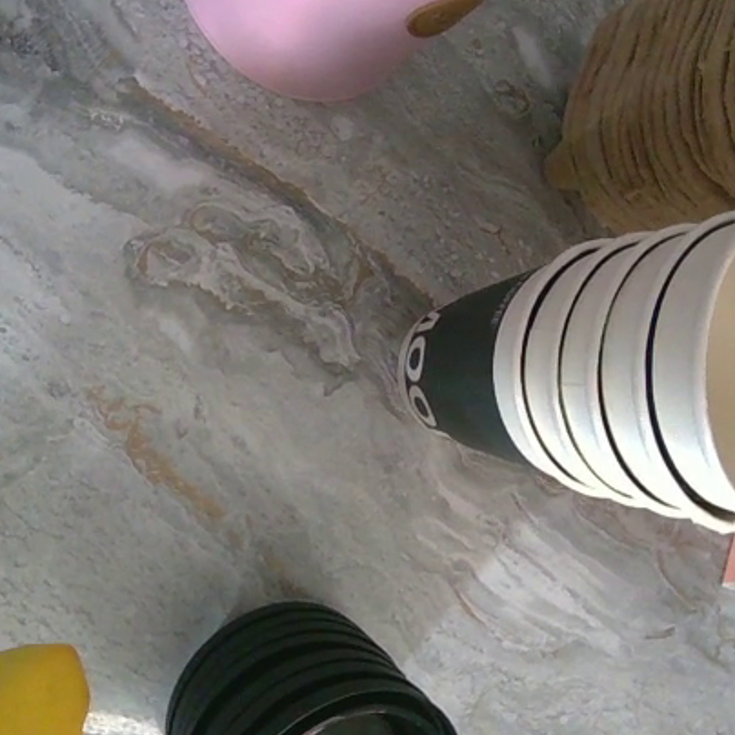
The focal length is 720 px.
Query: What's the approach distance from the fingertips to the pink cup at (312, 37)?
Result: ~21.5 centimetres
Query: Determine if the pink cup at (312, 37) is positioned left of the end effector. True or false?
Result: true
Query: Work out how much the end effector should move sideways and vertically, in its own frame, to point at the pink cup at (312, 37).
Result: left: 3.8 centimetres, up: 8.3 centimetres
